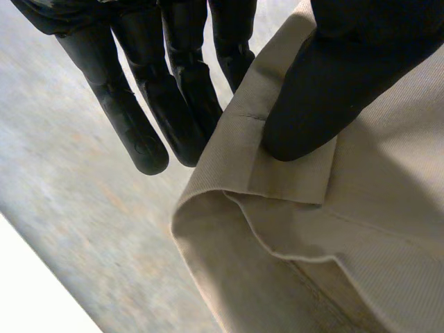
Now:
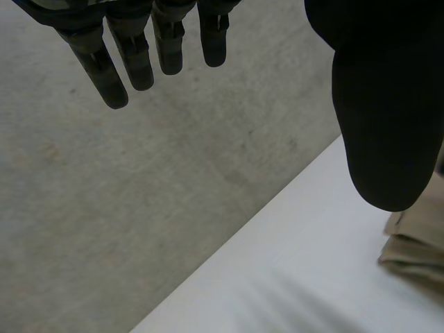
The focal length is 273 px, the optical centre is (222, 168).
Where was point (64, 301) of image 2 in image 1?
out of view
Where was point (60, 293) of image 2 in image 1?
out of view
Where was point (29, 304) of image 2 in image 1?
out of view
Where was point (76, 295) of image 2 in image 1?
out of view
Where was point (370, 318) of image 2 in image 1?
out of view
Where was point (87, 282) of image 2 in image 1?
out of view
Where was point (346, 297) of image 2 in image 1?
out of view
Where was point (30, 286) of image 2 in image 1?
out of view
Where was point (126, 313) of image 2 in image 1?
out of view
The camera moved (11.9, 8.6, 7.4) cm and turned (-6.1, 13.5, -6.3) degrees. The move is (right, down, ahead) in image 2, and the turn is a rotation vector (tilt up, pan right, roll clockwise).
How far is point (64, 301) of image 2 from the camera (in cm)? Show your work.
In image 1: out of view, so can't triangulate
Estimated depth ≈ 57.1 cm
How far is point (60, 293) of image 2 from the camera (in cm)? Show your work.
In image 1: out of view, so can't triangulate
Estimated depth ≈ 56.9 cm
